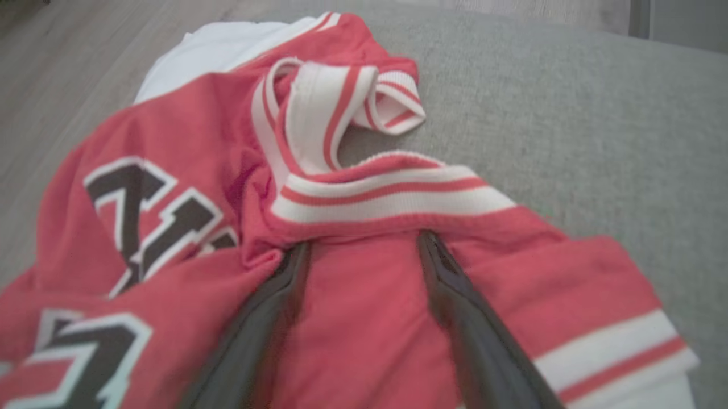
* **which nearer pixel <650, 240> vs pixel <671, 63>:** pixel <650, 240>
* **pixel <556, 14> z-depth:** 566 millimeters
